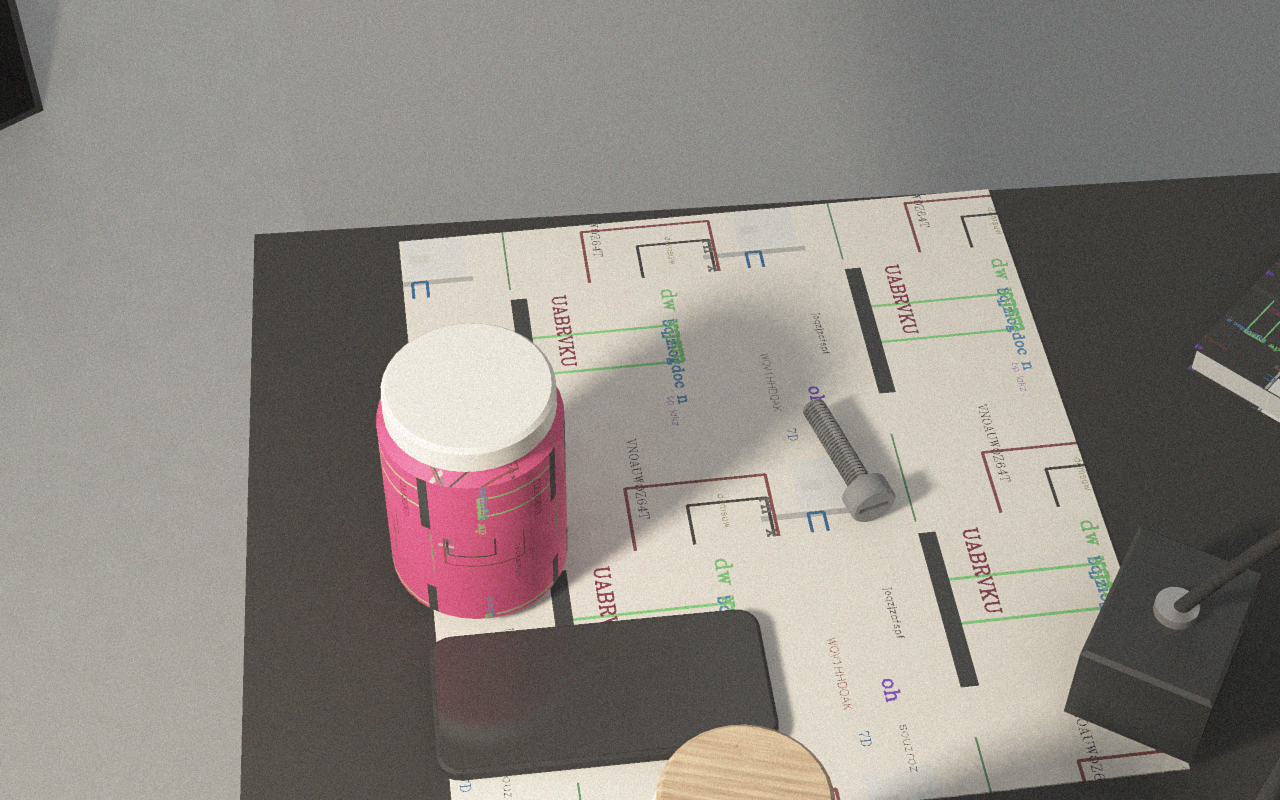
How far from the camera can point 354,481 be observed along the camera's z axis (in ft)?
3.449

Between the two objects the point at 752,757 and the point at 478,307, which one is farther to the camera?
the point at 478,307

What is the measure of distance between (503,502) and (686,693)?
120mm

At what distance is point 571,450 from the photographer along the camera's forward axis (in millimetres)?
1064

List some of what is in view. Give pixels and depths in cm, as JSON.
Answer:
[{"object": "phone", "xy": [594, 692], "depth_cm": 96.4}, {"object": "bolt", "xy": [861, 485], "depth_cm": 102.4}]

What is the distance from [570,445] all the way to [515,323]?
86mm

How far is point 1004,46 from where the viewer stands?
1.590m

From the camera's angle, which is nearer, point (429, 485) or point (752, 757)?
point (752, 757)

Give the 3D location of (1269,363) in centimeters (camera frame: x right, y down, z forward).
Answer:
(31.0, -1.8, 108.5)

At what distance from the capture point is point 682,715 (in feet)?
3.137

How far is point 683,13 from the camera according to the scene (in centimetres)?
153.9

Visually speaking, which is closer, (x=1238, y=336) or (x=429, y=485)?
(x=429, y=485)

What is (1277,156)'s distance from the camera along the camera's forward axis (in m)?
1.702

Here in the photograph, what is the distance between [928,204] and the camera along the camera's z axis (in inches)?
46.41

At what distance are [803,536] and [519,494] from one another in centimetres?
16.2

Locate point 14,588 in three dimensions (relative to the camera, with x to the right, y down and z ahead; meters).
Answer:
(-0.587, 0.177, 2.069)

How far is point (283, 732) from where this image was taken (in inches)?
37.76

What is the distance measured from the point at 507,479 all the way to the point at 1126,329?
0.369 meters
